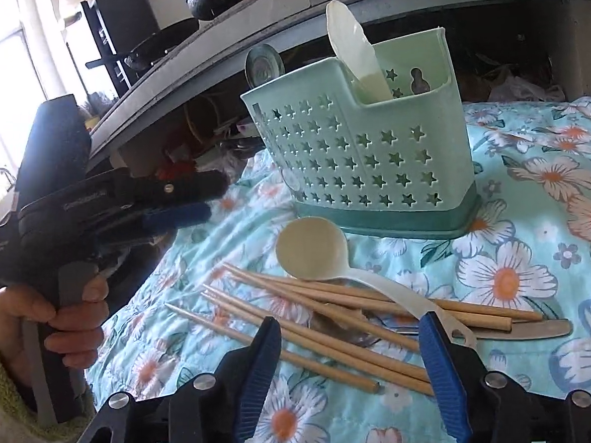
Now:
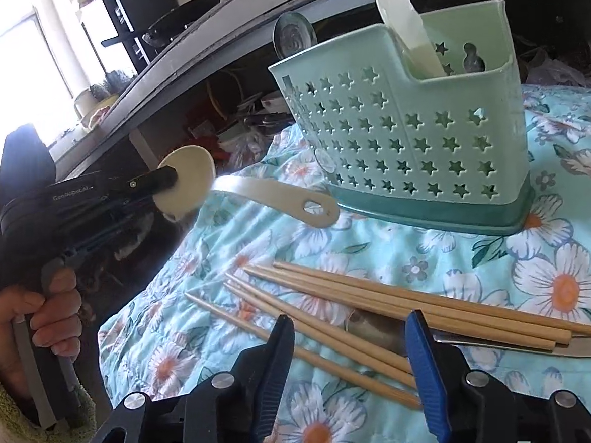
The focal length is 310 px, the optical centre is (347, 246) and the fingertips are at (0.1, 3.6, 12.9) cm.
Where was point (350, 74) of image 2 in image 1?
[309, 101]
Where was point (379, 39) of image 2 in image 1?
[331, 71]
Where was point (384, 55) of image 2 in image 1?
[335, 84]
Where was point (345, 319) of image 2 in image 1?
[308, 318]
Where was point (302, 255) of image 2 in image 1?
[271, 265]
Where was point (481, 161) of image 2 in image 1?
[423, 172]
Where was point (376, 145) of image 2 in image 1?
[333, 163]
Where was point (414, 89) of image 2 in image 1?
[362, 112]
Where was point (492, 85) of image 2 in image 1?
[429, 104]
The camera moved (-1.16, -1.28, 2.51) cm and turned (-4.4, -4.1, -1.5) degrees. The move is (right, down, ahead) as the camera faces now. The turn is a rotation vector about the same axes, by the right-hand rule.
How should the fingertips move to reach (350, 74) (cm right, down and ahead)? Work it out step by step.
In image 1: (309, 101)
Lens distortion: too large to triangulate
Estimated depth ≈ 16.4 cm
Right of the camera ≈ 0.2 cm
Down from the camera ≈ -10.2 cm
From the fingertips = (right, down, depth) - fingertips = (0.2, -10.2, 16.4) - (0.1, 3.6, 12.9) = (0.1, -13.8, 3.5) cm
Between the fingers? no
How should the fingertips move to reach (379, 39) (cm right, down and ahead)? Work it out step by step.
In image 1: (331, 71)
Lens distortion: too large to triangulate
Estimated depth ≈ 13.4 cm
Right of the camera ≈ 1.7 cm
Down from the camera ≈ -10.7 cm
From the fingertips = (right, down, depth) - fingertips = (1.7, -10.7, 13.4) - (0.1, 3.6, 12.9) = (1.6, -14.3, 0.5) cm
Between the fingers? no
